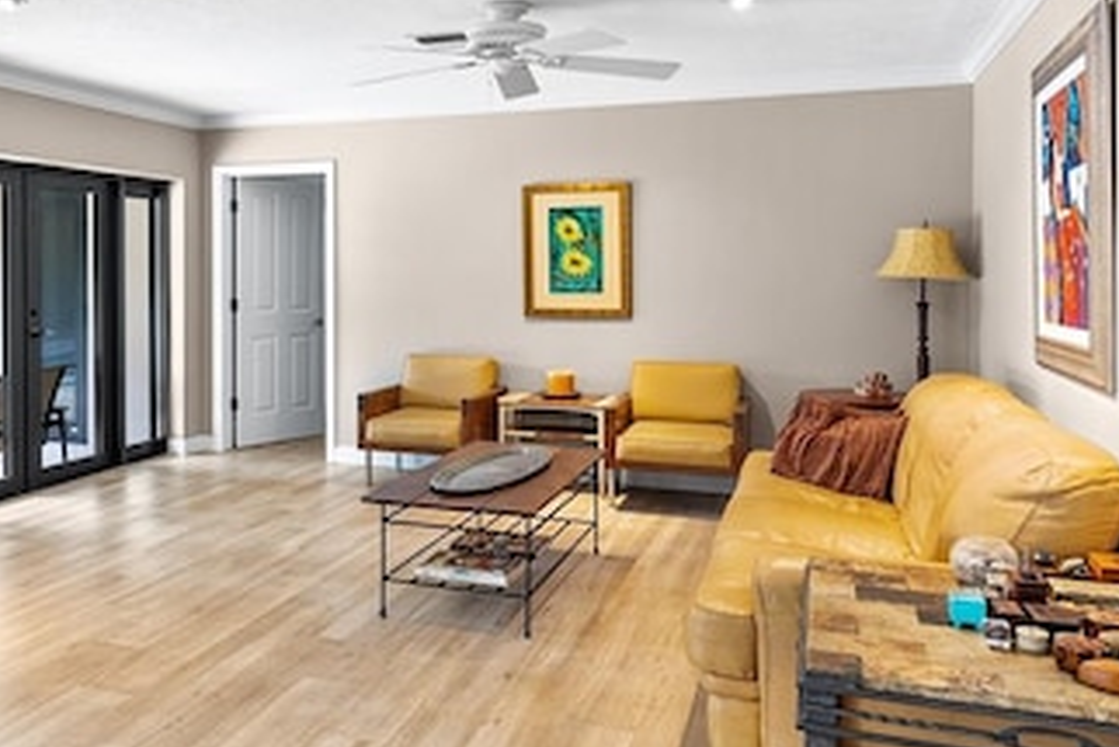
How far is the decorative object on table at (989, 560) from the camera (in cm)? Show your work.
Endpoints: (949, 563), (1021, 563)
Physical size ≈ 16.0 cm
Apparent size = 1021 − 949 = 72 px
Focal length ≈ 1050 px
Depth = focal length × physical size / apparent size = 1050 × 16.0 / 72 = 233.3 cm
